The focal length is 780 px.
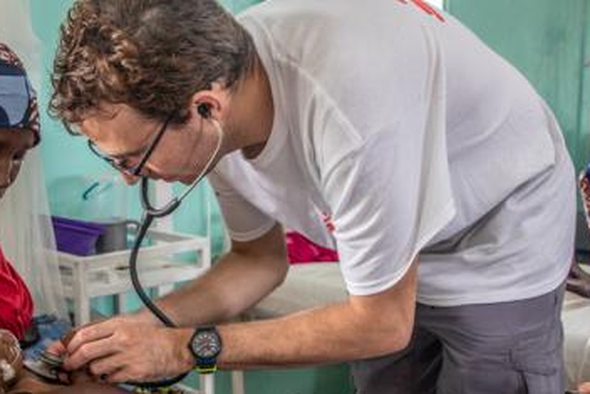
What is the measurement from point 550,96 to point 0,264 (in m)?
4.10

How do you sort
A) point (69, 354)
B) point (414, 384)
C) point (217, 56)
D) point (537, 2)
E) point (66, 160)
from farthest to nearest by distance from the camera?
point (537, 2) → point (66, 160) → point (414, 384) → point (69, 354) → point (217, 56)

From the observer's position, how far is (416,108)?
1.10 meters

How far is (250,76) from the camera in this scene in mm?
1135

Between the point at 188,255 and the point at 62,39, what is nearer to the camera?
the point at 62,39

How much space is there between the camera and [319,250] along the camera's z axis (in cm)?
353

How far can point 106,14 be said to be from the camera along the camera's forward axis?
3.37 feet

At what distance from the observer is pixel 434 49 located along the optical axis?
1.16m

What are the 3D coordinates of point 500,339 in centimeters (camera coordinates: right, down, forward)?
(35, 25, 136)

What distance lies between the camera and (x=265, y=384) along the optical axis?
11.6 feet

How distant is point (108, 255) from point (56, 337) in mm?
376

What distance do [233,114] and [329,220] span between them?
28 centimetres

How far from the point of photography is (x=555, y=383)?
1.40 meters

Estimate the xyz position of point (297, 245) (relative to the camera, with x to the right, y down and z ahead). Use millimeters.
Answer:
(7, 220, 3494)

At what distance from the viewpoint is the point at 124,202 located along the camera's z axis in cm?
301

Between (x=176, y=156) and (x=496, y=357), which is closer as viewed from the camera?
(x=176, y=156)

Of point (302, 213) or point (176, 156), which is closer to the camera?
point (176, 156)

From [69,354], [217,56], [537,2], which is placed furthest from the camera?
[537,2]

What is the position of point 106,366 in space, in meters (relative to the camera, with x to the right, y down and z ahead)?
(-0.30, 0.27, 1.19)

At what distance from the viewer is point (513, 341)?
1.36 meters

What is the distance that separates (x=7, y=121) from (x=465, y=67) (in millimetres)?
900

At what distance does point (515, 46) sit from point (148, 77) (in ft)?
13.4

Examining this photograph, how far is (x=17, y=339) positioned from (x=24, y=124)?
44 cm
